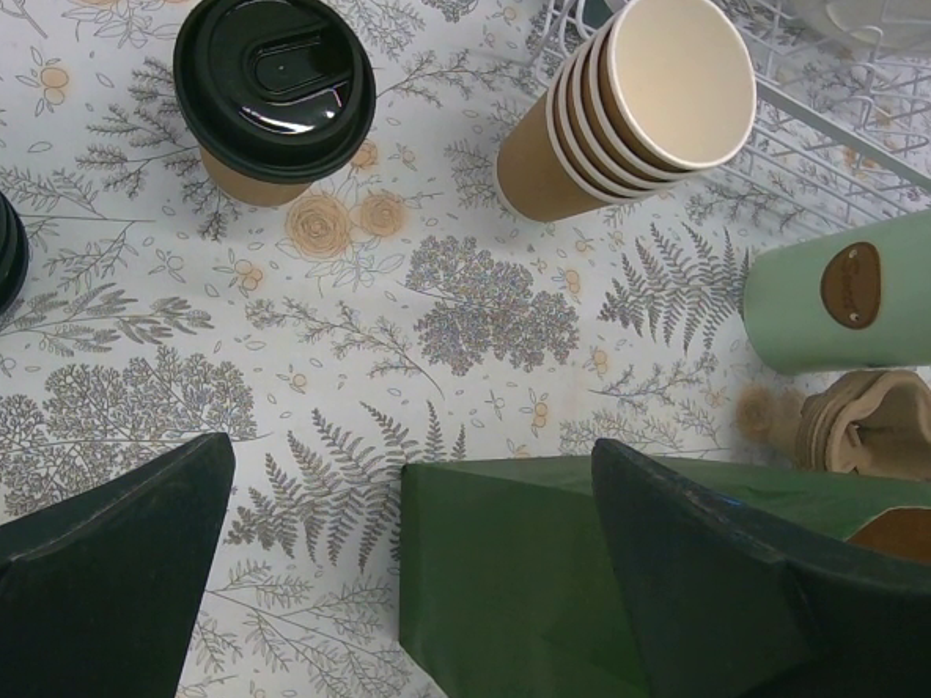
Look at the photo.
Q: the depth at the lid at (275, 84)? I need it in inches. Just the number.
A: 10.3
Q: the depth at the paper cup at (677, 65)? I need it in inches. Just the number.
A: 11.4
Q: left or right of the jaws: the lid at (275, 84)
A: left
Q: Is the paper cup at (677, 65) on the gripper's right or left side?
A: right
